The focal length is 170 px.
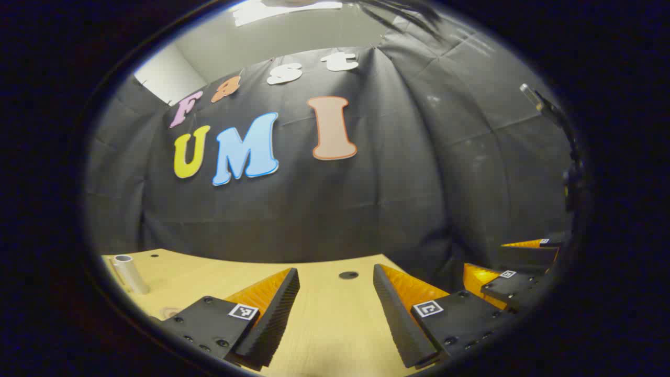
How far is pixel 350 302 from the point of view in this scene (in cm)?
30.7

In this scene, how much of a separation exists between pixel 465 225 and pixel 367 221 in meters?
0.366

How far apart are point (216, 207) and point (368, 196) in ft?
2.329

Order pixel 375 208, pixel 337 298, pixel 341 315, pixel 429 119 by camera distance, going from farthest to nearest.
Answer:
pixel 375 208, pixel 429 119, pixel 337 298, pixel 341 315

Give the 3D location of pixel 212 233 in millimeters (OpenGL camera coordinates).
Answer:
(-617, -246, -644)

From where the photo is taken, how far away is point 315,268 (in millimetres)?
549

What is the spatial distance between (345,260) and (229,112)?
112.5 centimetres

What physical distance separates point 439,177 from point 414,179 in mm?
100

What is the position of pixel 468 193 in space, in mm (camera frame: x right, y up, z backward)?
(381, -12, -365)

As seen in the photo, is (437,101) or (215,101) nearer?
(437,101)

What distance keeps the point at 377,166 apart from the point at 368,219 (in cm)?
24.3

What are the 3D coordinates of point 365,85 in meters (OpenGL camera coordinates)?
(0.164, 0.645, -0.724)

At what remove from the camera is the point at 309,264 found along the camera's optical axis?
0.606 metres

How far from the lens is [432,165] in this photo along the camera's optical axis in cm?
52.6

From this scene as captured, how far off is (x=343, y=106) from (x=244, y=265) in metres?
0.936

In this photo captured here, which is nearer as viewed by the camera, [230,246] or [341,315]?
[341,315]

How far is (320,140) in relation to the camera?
2.206ft

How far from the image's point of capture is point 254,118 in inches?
29.30

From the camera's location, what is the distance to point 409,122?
22.77 inches

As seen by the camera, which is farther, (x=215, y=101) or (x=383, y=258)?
(x=215, y=101)

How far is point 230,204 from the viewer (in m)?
0.650

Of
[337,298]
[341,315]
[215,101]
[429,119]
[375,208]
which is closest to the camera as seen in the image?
[341,315]

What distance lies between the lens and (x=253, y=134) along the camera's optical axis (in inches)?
27.93
